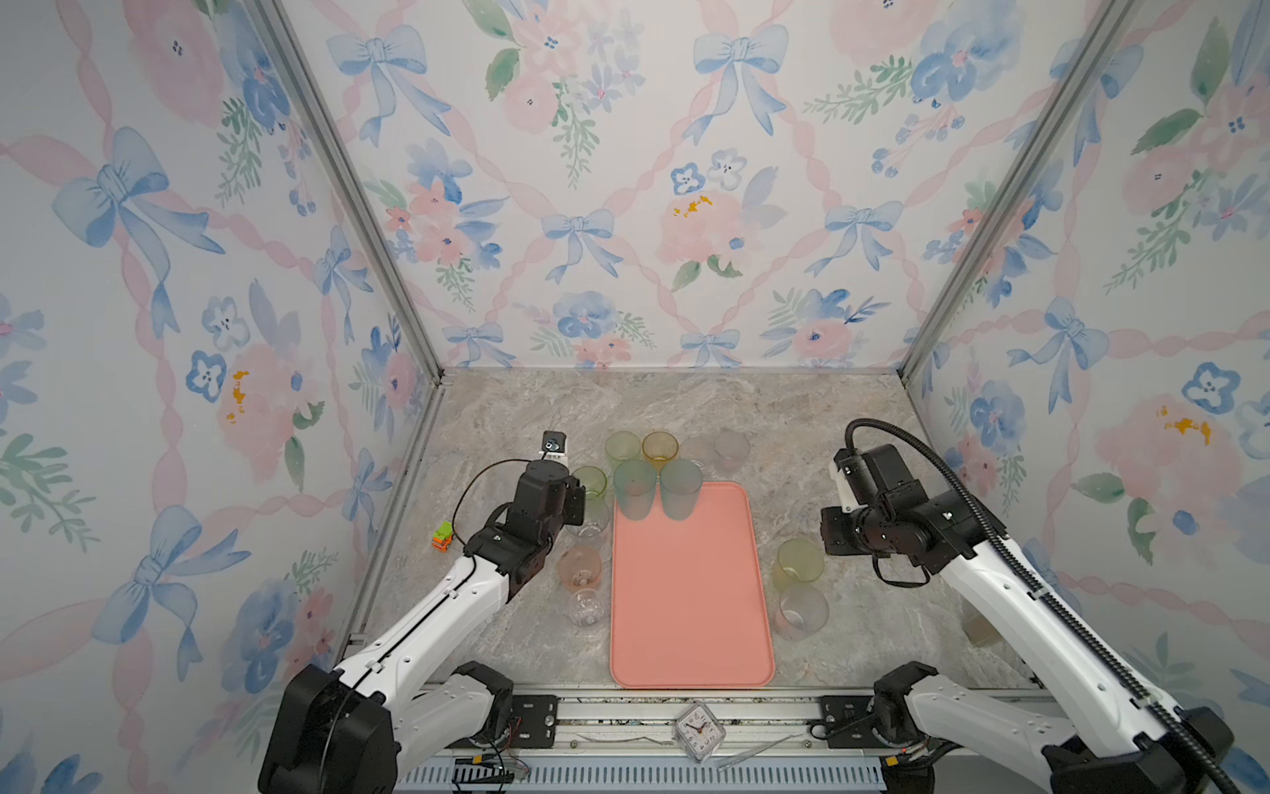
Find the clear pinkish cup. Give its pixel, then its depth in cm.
(802, 612), 86.1 cm
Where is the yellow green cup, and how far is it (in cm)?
(792, 566), 91.1 cm
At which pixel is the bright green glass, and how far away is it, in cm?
(594, 477), 96.5 cm
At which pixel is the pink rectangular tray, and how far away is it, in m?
(688, 611), 0.858 m
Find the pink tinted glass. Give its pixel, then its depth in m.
(580, 570), 0.907 m
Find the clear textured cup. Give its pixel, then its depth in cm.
(733, 445), 100.9 cm
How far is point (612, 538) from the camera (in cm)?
94.0
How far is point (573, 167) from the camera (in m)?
0.911
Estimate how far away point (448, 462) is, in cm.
106.9
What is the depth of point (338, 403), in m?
0.886
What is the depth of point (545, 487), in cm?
62.0
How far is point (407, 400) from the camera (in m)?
1.174
